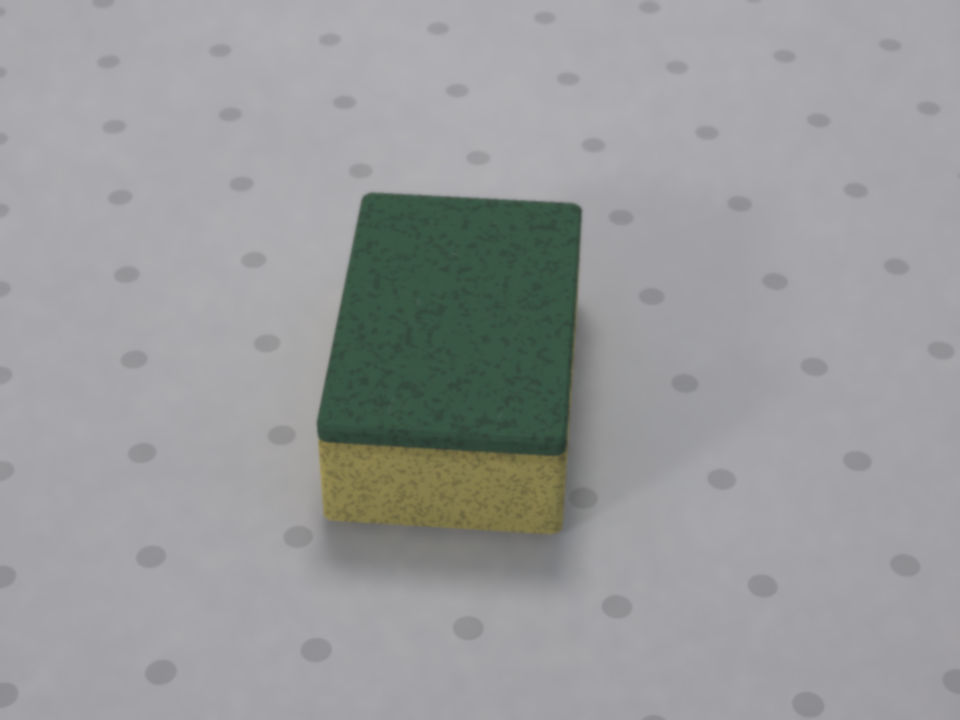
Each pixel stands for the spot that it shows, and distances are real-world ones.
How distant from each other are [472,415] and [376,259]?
6.3 cm

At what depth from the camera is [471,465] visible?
0.471m

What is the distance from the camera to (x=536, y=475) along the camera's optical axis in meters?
0.472

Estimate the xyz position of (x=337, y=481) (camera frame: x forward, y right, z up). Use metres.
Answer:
(0.479, -0.035, -0.030)

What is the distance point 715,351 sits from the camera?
21.17 inches

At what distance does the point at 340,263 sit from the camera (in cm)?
56.5

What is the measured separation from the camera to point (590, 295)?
555 millimetres

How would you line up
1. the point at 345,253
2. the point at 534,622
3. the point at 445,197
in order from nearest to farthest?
the point at 534,622
the point at 445,197
the point at 345,253

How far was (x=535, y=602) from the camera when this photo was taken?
0.472m

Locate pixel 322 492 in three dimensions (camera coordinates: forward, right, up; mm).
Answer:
(484, -39, -33)

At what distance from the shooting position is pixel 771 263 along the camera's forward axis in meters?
0.565

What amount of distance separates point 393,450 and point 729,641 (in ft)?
0.301

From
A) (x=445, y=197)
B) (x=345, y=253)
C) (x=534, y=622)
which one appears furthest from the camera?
(x=345, y=253)

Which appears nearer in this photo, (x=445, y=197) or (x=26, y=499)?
(x=26, y=499)

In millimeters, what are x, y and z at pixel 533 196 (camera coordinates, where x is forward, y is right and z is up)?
(588, 16, 49)

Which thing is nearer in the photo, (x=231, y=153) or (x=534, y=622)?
(x=534, y=622)

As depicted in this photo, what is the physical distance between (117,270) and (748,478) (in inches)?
7.51

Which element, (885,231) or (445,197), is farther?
(885,231)

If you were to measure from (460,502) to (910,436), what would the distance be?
0.404 feet

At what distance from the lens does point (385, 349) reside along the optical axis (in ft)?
1.597

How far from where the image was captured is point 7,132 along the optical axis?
61.1 cm

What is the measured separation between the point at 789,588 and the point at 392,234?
13.9cm

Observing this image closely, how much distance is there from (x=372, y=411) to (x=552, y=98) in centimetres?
18.8
